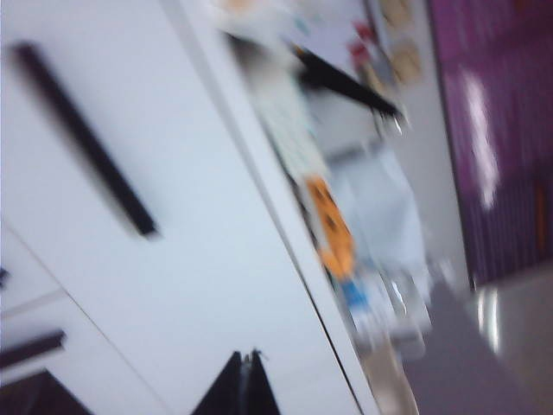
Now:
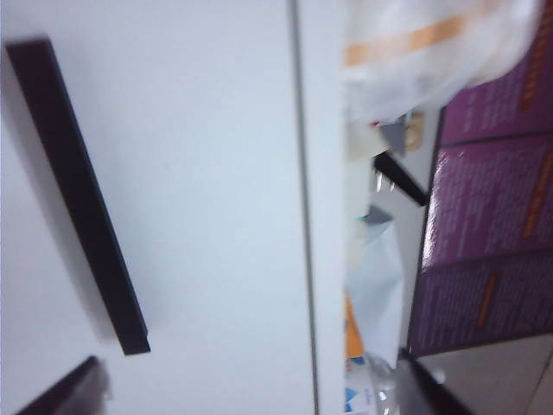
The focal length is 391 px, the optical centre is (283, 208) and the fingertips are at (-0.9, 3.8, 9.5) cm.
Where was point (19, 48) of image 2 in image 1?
[21, 49]
